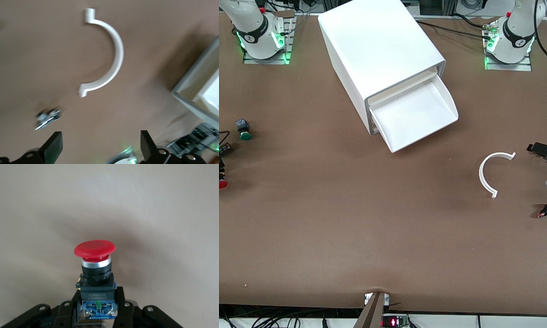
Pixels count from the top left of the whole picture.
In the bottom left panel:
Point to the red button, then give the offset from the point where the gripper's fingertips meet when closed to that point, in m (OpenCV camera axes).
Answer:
[95,248], offset (-0.004, -0.058, -0.034)

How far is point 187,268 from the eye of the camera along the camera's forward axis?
19.3 centimetres

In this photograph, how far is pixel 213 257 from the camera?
0.187 metres

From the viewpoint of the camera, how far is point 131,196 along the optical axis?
17.6 centimetres

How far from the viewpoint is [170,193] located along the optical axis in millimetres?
171

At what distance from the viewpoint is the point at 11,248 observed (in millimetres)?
207

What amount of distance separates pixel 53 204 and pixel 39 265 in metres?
0.098

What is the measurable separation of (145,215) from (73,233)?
105 millimetres

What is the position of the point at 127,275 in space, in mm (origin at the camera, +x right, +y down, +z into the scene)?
(27, 45, 202)

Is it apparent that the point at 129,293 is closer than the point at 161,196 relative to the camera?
No

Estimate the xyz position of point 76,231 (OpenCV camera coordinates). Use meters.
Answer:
(-0.049, -0.022, 0.192)

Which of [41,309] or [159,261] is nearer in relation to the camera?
[41,309]

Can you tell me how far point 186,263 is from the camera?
19.1 centimetres

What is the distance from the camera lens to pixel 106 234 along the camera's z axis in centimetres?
19.0

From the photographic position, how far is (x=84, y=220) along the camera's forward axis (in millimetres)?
188

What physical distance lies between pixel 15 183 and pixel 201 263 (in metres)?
0.288

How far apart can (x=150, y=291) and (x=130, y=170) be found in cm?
17.6

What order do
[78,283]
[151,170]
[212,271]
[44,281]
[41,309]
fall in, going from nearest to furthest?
[41,309], [78,283], [151,170], [212,271], [44,281]
